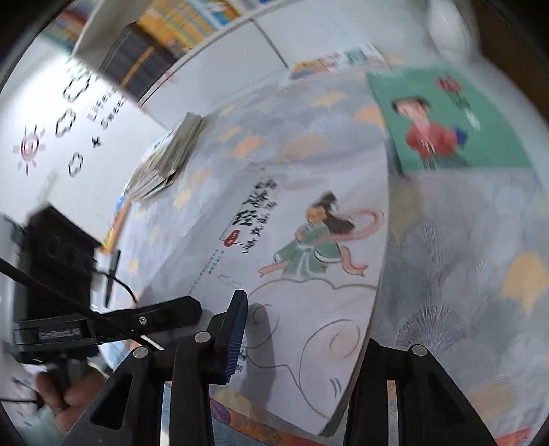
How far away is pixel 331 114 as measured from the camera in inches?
9.48

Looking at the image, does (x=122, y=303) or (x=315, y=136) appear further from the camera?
(x=122, y=303)

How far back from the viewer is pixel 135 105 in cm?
49.4

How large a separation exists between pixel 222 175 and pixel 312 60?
1.197 ft

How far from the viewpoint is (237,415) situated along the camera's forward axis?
0.153 metres

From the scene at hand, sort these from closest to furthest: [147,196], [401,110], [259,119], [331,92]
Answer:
[401,110] < [331,92] < [259,119] < [147,196]

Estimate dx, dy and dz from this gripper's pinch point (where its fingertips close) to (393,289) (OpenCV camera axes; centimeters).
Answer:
(8.6, 0.0, 0.9)

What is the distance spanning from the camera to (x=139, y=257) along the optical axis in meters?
0.357

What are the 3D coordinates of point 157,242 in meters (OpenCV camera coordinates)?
(-0.213, 0.002, 0.336)

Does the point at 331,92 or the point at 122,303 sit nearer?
the point at 331,92

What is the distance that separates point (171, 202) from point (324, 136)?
291 millimetres

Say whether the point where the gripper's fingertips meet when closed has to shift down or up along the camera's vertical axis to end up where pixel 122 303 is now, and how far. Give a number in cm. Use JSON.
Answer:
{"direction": "down", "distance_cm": 9.7}

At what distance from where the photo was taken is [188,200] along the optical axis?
0.327 metres

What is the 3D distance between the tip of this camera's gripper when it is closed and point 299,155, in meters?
0.178

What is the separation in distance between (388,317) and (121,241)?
2.001 ft

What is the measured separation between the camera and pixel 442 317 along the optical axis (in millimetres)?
110

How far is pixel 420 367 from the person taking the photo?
0.159 ft

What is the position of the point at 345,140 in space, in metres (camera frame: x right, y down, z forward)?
(0.078, -0.114, 0.211)

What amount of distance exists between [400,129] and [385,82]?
12.3 centimetres

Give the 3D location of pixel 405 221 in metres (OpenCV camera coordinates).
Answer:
(0.106, -0.016, 0.150)

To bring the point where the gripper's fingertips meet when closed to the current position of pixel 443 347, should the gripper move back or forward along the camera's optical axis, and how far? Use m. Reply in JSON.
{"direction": "back", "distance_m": 0.028}

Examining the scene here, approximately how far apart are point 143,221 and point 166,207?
96mm

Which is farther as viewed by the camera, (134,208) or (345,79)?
(134,208)

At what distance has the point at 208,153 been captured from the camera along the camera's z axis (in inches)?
14.22

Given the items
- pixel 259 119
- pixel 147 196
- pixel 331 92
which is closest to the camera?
pixel 331 92

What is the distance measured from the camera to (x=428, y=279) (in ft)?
0.412

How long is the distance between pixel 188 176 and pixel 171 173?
0.047m
